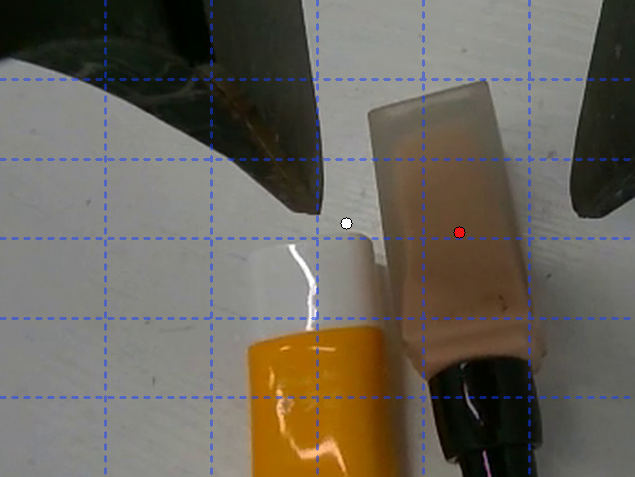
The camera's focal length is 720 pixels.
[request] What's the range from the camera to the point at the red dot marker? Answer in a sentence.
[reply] The depth at the point at the red dot marker is 161 mm.
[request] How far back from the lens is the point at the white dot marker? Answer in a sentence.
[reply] In camera coordinates, the point at the white dot marker has a depth of 210 mm.
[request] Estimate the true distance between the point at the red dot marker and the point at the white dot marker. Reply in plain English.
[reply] Straight-line distance, the point at the red dot marker to the point at the white dot marker: 55 mm.
